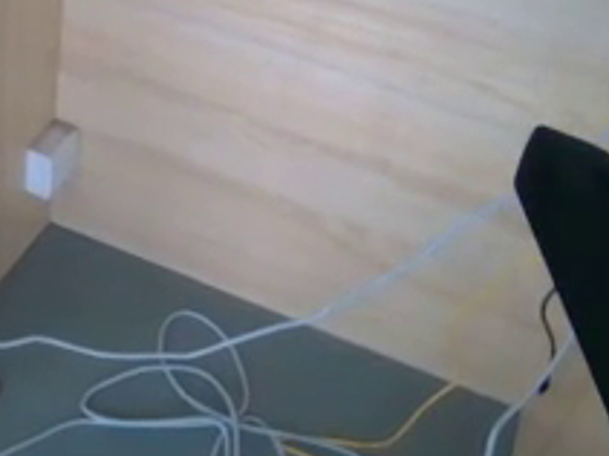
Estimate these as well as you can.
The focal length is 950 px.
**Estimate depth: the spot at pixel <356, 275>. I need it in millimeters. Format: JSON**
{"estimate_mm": 1328}

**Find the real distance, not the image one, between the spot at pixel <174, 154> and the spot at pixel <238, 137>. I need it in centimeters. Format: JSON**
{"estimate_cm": 9.9}

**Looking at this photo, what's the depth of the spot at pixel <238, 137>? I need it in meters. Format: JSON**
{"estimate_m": 1.229}

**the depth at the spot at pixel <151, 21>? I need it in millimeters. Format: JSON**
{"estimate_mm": 1151}

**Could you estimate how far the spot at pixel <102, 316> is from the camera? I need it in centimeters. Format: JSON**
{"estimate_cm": 131.8}

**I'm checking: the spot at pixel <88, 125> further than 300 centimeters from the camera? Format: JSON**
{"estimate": false}

